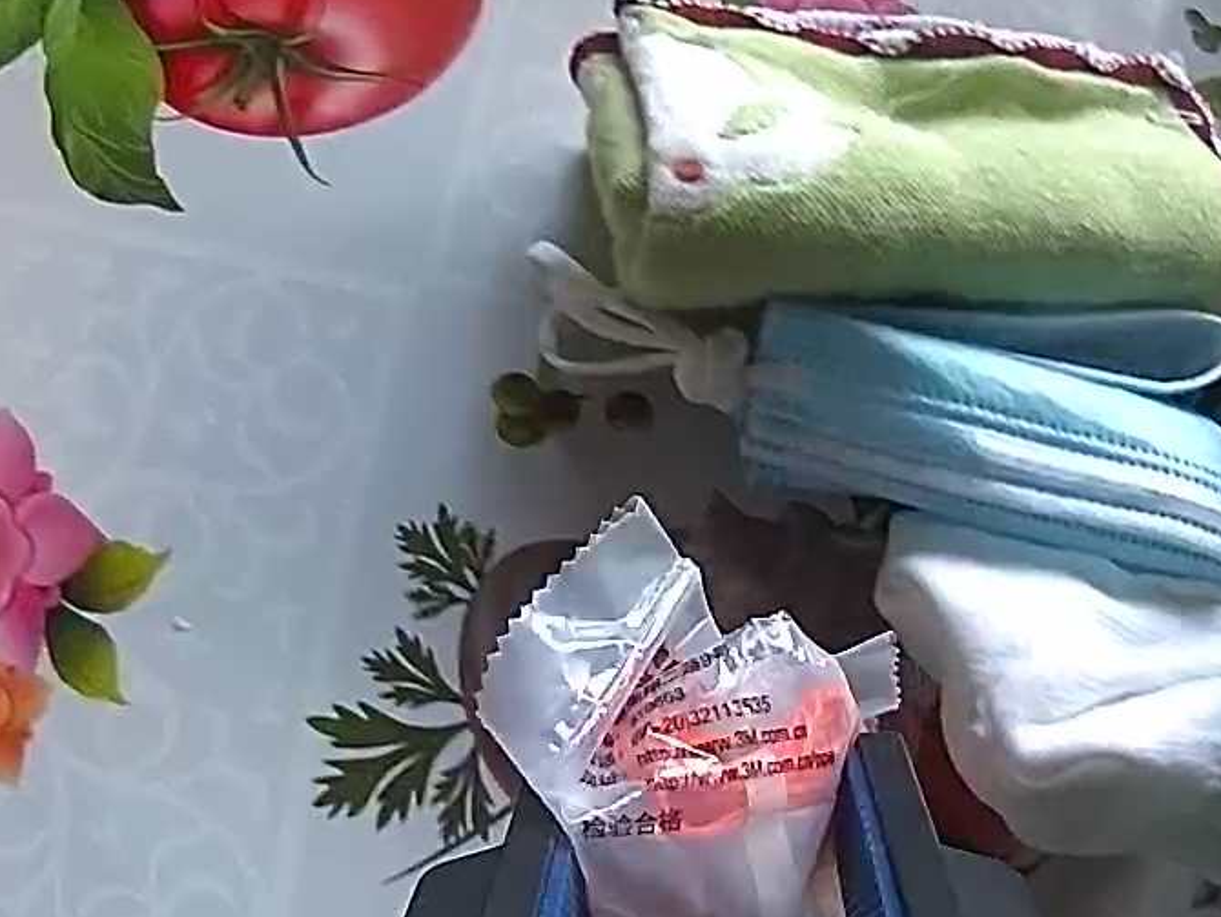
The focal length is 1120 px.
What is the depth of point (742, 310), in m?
0.16
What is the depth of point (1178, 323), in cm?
17.4
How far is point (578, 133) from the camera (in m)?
0.19
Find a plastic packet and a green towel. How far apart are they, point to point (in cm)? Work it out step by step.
Plastic packet: pixel (689, 753), depth ~ 10.7 cm
Green towel: pixel (760, 152), depth ~ 14.5 cm
Gap in the image plane ~ 7.1 cm
Depth gap = 14.5 - 10.7 = 3.8 cm
Distance = sqrt(gap in the image plane**2 + depth gap**2) = sqrt(7.1**2 + 3.8**2) = 8.1 cm
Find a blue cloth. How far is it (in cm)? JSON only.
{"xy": [872, 400], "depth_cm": 15.9}
